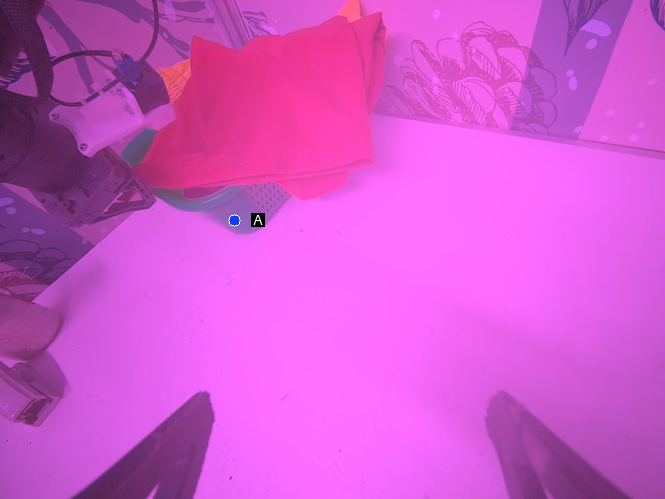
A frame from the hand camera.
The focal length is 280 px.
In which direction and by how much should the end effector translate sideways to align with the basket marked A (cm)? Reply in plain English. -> Estimate: 14.8 cm to the left.
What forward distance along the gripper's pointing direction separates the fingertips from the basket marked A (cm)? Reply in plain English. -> 28.0 cm.
